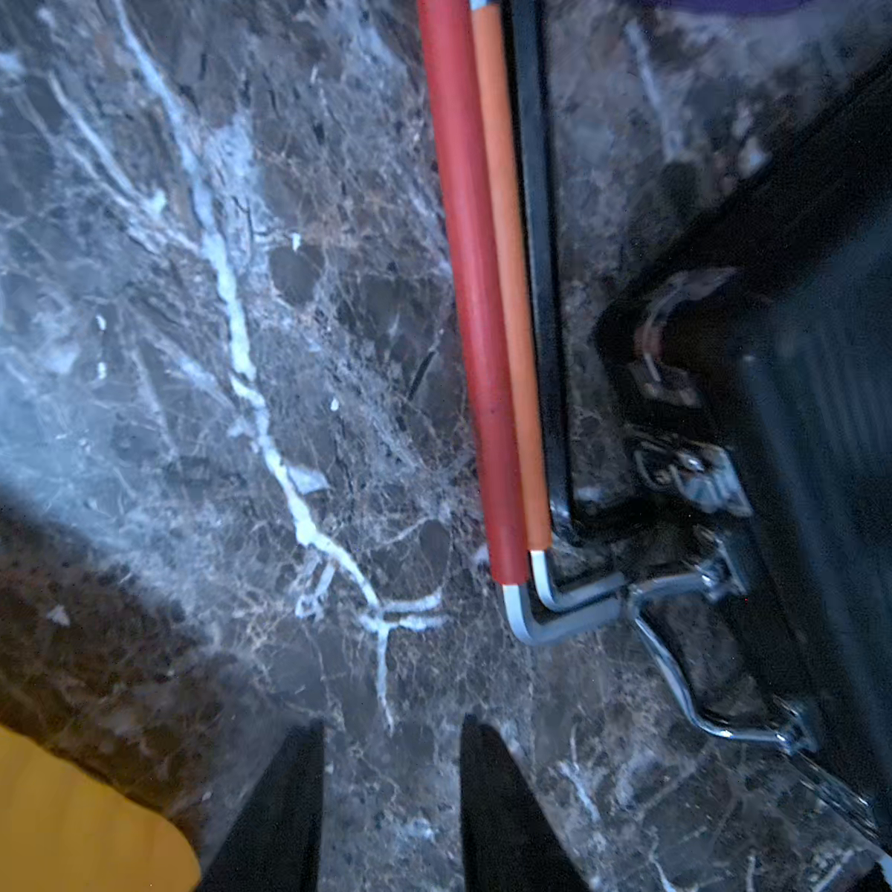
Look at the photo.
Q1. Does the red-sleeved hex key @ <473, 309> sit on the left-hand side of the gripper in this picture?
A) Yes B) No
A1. B

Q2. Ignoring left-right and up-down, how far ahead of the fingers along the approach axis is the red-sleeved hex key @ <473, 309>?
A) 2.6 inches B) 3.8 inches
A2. B

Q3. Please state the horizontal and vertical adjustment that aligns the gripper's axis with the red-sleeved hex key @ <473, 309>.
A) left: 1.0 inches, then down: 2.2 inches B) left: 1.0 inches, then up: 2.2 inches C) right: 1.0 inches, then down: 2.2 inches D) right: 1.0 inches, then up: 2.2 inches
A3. D

